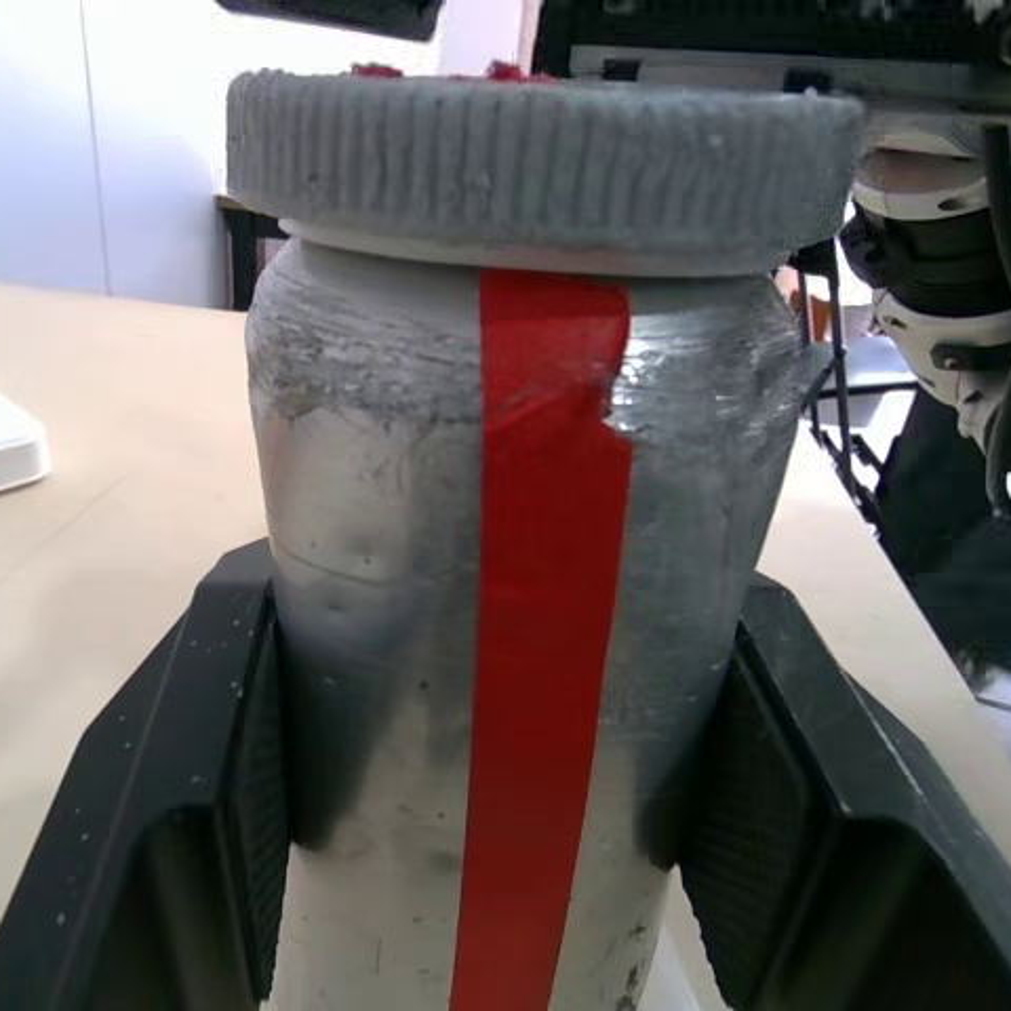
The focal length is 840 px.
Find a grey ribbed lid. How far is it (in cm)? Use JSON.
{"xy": [700, 180], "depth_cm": 5.4}
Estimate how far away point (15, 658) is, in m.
0.32
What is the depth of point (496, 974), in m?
0.07
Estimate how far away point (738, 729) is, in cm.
6.8
